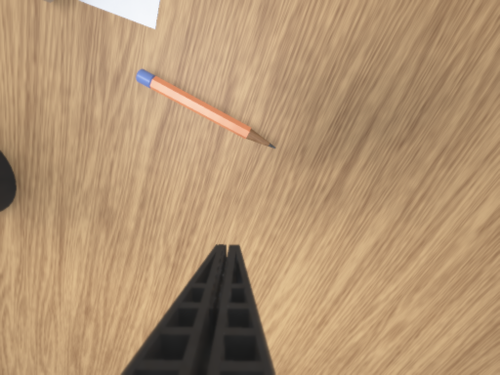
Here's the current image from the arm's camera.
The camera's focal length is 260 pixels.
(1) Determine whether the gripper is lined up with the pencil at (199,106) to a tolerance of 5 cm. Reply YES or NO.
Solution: NO
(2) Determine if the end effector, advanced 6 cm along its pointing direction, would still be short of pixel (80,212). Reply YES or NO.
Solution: YES
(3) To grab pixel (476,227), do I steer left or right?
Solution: right
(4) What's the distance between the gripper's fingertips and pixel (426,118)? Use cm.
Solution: 18.2
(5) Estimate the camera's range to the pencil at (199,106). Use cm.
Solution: 19.2
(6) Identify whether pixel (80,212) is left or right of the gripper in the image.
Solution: left
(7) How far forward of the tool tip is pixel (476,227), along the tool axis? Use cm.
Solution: 11.2
